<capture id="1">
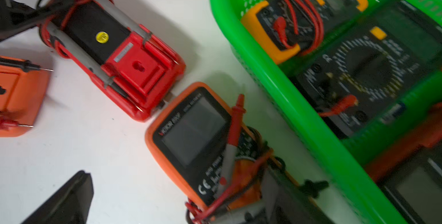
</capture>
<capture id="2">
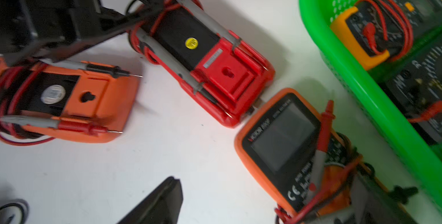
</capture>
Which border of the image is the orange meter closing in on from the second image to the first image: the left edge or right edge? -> Left edge
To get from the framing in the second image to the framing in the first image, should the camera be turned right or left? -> Right
